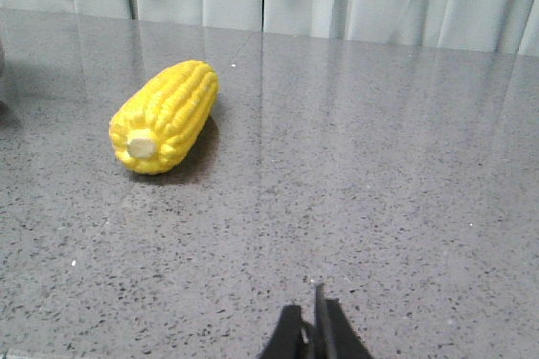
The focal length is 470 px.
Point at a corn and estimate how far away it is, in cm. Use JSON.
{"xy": [154, 130], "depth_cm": 28.3}
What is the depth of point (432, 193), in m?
0.322
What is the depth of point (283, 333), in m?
0.096
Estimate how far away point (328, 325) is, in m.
0.098
